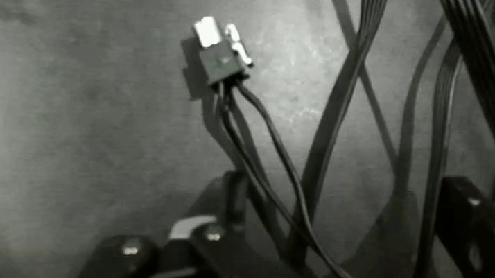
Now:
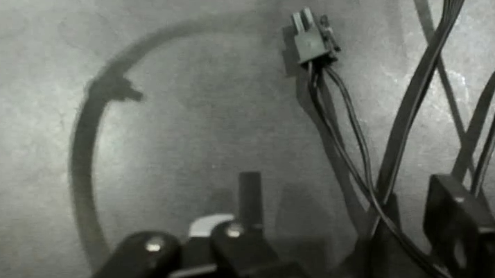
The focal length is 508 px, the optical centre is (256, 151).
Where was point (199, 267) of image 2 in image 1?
on the gripper
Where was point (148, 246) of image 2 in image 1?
on the gripper
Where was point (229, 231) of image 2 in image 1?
on the gripper
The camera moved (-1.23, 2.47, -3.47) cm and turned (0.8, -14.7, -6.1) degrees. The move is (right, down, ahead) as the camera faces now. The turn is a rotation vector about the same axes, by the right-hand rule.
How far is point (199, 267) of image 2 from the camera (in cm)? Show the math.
Same point in image 1: it moves with the camera, so can't triangulate
Estimated depth ≈ 11.7 cm
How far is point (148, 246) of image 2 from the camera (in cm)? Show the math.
Same point in image 1: it moves with the camera, so can't triangulate
Estimated depth ≈ 11.3 cm
